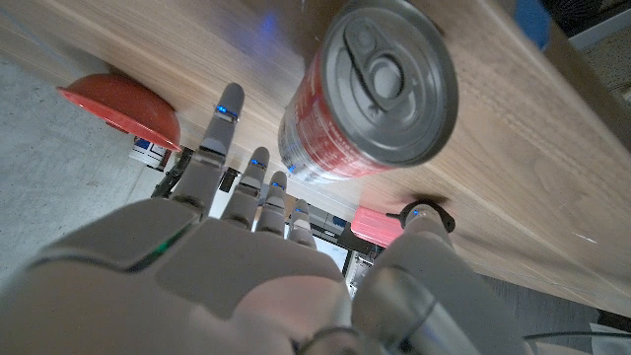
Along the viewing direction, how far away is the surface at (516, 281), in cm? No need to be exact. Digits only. 68
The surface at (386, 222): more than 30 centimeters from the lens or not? Yes
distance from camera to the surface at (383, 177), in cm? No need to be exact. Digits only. 30
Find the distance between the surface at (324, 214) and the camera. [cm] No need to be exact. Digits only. 271
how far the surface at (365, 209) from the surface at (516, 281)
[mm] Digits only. 586
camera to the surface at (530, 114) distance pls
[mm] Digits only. 126
